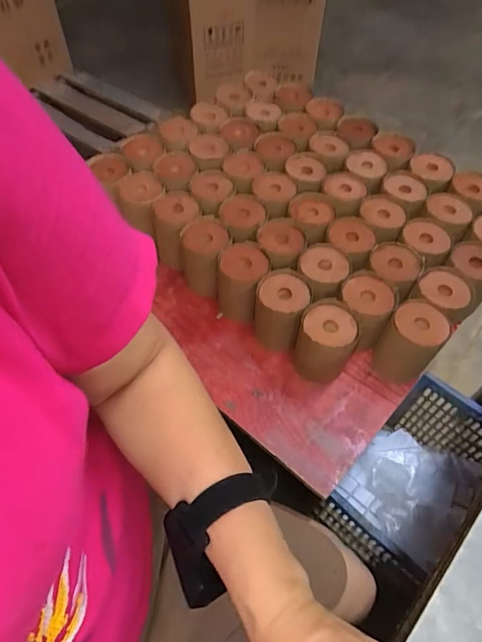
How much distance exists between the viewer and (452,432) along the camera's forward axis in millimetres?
963

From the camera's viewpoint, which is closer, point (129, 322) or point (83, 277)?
point (83, 277)

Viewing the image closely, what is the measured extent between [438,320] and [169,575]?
19.55 inches

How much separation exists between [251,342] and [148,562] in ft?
1.43

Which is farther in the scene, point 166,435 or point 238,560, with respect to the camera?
point 166,435

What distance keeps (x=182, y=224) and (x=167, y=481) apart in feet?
1.73

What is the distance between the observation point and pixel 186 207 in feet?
2.56

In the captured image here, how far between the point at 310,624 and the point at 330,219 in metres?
0.66

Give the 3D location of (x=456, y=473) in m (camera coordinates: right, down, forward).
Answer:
(0.466, 0.333, 0.947)

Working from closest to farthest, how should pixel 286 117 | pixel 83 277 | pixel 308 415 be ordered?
pixel 83 277 → pixel 308 415 → pixel 286 117

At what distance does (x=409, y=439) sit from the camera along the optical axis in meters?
1.06

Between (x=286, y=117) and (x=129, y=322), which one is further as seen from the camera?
(x=286, y=117)

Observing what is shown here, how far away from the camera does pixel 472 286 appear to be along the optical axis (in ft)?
2.28

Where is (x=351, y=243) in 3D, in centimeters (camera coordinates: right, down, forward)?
(18.6, -12.9, 75.8)

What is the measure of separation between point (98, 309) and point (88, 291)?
0.01 meters

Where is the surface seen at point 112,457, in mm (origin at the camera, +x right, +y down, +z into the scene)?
(-106, 113, 349)

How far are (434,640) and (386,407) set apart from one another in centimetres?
40.0

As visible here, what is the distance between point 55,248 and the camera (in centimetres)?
19.9

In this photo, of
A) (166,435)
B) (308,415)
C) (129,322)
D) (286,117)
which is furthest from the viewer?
(286,117)

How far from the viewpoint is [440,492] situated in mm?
913

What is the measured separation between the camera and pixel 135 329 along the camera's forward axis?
0.26m

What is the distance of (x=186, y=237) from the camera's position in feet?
2.48

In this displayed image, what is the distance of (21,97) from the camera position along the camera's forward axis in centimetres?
17.9
